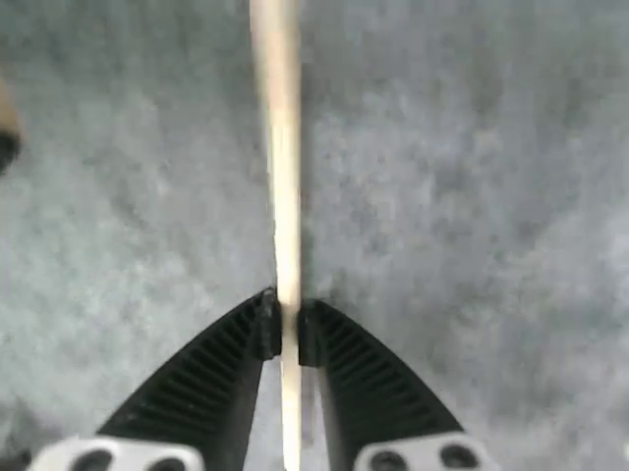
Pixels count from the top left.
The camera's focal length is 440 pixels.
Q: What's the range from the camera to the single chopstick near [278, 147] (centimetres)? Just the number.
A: 9.7
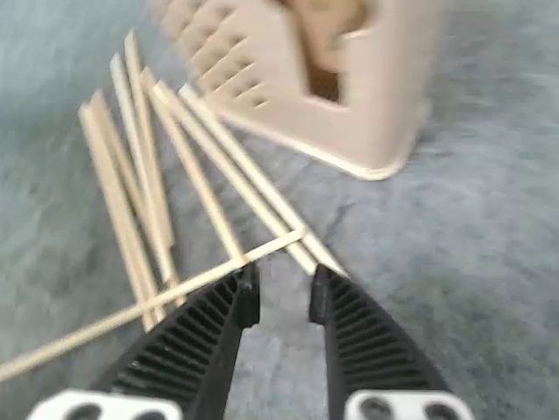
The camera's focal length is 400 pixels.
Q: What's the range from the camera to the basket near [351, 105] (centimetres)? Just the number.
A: 19.5
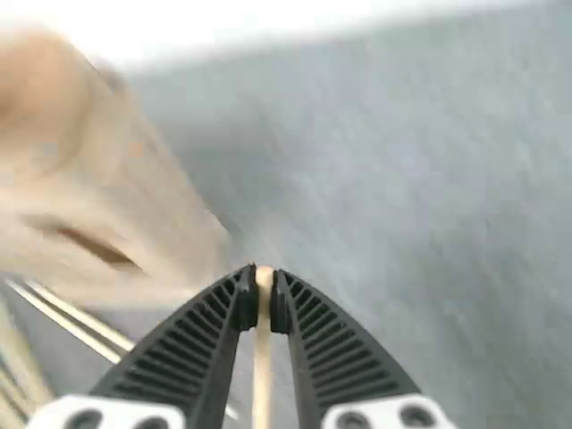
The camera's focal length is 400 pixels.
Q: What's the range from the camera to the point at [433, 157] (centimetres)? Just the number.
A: 35.3
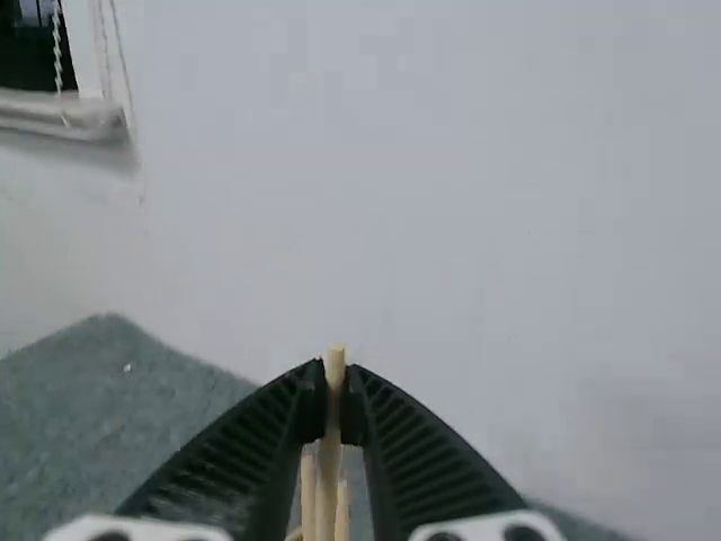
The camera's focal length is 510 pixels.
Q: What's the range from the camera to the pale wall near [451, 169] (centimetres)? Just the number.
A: 36.5
